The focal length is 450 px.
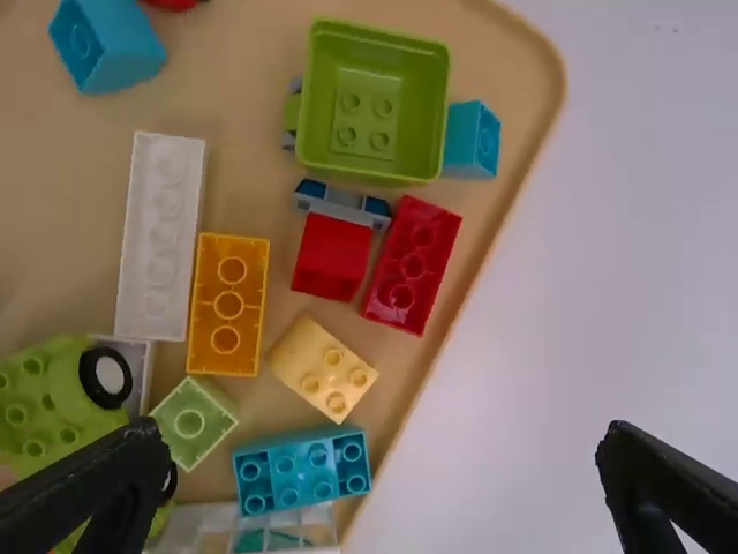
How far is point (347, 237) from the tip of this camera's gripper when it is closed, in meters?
0.136

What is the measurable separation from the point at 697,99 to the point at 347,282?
251 millimetres

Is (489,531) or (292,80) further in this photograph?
(489,531)

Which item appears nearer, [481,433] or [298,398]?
[298,398]

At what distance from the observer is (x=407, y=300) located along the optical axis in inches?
8.94

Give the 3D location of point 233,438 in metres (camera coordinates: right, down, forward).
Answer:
(-0.075, 0.081, 0.233)

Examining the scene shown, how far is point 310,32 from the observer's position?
0.196 metres

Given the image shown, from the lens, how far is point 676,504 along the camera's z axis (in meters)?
0.071

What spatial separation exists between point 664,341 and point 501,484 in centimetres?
13.5

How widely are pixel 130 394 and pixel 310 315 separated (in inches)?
3.67

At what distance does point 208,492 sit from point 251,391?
0.184 ft

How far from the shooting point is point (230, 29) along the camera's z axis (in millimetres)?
231

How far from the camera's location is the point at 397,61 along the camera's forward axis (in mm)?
213

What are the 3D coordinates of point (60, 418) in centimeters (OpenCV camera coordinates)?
(-13.3, 5.7, 18.6)

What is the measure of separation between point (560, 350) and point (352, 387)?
0.129 m

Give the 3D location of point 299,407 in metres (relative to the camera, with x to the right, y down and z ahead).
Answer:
(-0.042, 0.067, 0.238)

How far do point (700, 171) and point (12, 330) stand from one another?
0.396m

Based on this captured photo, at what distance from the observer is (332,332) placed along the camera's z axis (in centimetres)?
24.1

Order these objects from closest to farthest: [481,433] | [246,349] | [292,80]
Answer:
1. [246,349]
2. [292,80]
3. [481,433]

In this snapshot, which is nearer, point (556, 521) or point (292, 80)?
point (292, 80)

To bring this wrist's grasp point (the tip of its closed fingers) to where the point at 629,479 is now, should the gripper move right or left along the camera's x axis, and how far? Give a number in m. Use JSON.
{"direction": "right", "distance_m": 0.047}

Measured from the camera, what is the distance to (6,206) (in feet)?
0.702

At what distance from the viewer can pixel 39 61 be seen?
0.709ft

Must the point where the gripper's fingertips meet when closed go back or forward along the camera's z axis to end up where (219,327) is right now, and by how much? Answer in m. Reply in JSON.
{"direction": "forward", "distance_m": 0.115}

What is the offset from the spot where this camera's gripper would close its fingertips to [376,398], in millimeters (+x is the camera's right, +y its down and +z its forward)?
(-2, 29, 151)

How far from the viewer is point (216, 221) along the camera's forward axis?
0.230 metres

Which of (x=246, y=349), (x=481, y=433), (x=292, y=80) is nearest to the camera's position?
(x=246, y=349)
